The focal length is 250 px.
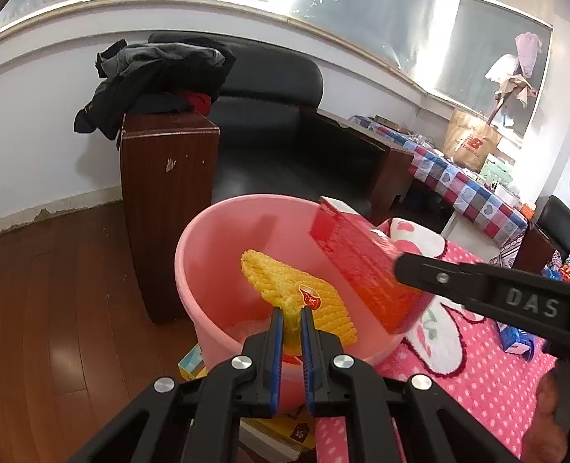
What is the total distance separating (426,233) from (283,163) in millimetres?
612

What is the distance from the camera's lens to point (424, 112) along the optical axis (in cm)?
186.0

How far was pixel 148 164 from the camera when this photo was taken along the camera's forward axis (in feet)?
1.240

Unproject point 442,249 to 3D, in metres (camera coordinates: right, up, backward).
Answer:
(0.261, -0.025, -0.357)

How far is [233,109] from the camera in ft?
2.805

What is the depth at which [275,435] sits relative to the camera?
0.921 feet

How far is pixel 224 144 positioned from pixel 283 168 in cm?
24.3

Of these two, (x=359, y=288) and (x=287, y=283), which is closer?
(x=287, y=283)

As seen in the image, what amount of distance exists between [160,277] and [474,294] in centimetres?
59.8

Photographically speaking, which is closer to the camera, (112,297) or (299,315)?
(299,315)

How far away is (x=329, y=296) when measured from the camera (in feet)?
0.519

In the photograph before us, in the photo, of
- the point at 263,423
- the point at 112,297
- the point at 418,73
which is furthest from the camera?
the point at 418,73

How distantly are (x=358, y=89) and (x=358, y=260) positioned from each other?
164.9 centimetres

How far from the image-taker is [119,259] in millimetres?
778

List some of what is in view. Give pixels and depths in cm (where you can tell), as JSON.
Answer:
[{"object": "brown cabinet", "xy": [168, 203], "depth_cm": 44.4}, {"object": "red box", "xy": [360, 268], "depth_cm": 17.3}, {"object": "pink bucket", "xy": [209, 268], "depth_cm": 25.9}, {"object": "yellow foam fruit net", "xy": [294, 292]}]

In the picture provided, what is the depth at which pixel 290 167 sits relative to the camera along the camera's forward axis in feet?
2.843

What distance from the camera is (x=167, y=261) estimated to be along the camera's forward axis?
0.522 metres

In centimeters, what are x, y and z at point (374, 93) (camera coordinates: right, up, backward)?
(62.8, 99.9, -152.9)
